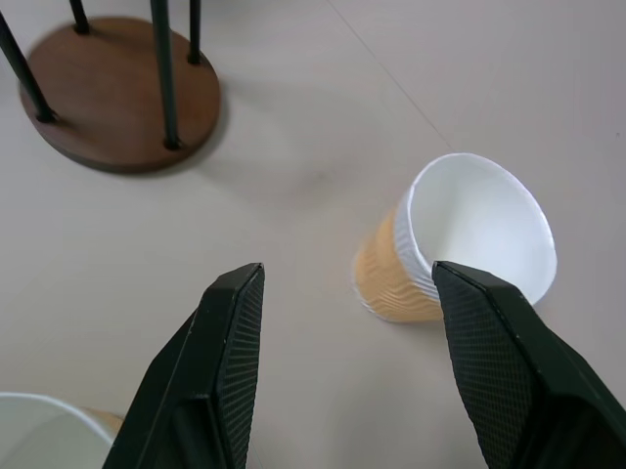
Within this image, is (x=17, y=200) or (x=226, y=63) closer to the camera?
(x=17, y=200)

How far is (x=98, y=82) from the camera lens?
0.228 meters

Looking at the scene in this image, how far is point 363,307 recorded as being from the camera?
240mm

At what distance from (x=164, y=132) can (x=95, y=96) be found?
0.044 metres

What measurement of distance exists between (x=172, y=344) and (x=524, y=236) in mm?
182

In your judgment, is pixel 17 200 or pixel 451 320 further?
pixel 17 200

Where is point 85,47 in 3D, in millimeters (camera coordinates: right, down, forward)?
(-136, -115, 233)

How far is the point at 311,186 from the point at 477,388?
0.637 ft

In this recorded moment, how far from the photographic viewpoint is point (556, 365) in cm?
6.1

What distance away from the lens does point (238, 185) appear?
24.3 cm

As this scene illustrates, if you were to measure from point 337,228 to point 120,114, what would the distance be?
0.488 ft

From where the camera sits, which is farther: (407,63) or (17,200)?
(407,63)

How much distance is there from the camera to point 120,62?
0.778ft

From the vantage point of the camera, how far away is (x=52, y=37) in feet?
0.751

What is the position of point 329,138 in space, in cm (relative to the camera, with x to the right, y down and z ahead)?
(1.5, -6.9, 27.5)

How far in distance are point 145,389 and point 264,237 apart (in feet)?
0.583

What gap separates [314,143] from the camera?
269 mm

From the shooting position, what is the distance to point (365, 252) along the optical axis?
237mm

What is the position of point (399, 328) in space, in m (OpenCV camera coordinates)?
(0.056, 0.058, 0.239)

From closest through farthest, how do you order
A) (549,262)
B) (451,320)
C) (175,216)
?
1. (451,320)
2. (549,262)
3. (175,216)

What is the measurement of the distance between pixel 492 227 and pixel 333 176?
10.8 centimetres

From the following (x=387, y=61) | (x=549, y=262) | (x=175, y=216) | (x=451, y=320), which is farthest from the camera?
(x=387, y=61)

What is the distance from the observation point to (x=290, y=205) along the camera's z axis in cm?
24.9
